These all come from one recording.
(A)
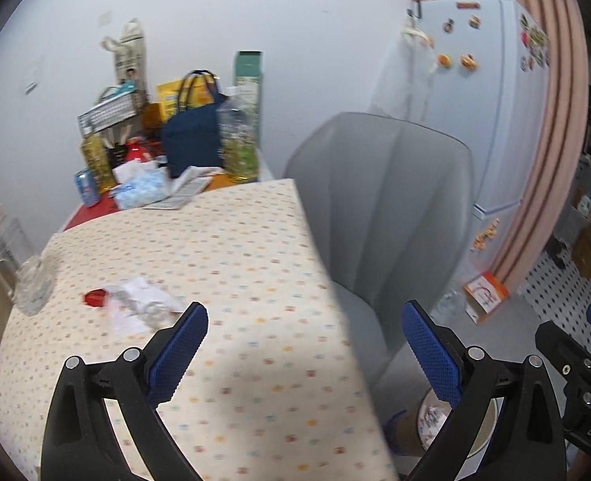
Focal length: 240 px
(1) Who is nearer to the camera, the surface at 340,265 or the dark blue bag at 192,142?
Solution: Between the dark blue bag at 192,142 and the surface at 340,265, the nearer to the camera turns out to be the dark blue bag at 192,142.
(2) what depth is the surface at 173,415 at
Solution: In this image, the depth of the surface at 173,415 is roughly 17.8 cm.
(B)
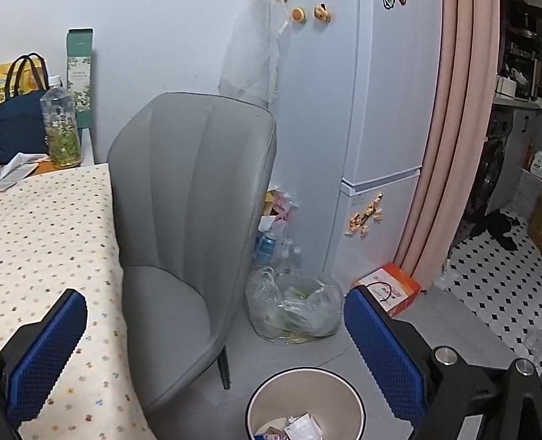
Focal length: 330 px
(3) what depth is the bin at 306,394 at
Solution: The camera depth at the bin at 306,394 is 70.6 cm.
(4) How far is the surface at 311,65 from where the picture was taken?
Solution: The range from the camera to the surface at 311,65 is 103.5 cm.
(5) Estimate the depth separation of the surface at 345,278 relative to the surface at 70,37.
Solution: The depth of the surface at 345,278 minus the depth of the surface at 70,37 comes out to 54.2 cm.
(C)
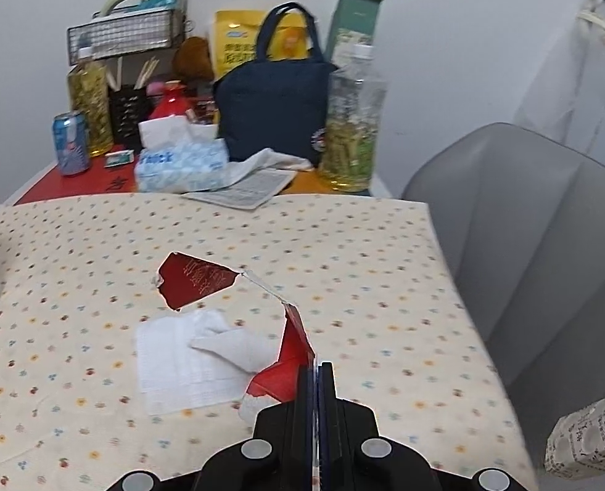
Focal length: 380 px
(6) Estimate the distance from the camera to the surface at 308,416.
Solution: In camera coordinates, the surface at 308,416 has a depth of 9.1 cm.
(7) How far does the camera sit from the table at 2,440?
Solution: Looking through the camera, the table at 2,440 is about 19.6 cm away.
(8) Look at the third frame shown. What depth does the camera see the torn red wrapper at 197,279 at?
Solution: The torn red wrapper at 197,279 appears at a camera distance of 12.9 cm.
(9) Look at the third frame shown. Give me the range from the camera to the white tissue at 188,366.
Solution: The white tissue at 188,366 is at a depth of 28.4 cm.
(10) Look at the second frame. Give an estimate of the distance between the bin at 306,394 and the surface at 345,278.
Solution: Taking depth into account, the bin at 306,394 and the surface at 345,278 are 68.6 cm apart.
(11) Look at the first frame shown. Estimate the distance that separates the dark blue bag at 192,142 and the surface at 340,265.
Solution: Taking depth into account, the dark blue bag at 192,142 and the surface at 340,265 are 52.8 cm apart.
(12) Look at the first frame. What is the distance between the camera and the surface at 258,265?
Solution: The camera is separated from the surface at 258,265 by 35.3 cm.
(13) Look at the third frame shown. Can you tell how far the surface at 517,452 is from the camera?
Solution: Along the camera's viewing axis, the surface at 517,452 is 23.2 cm out.
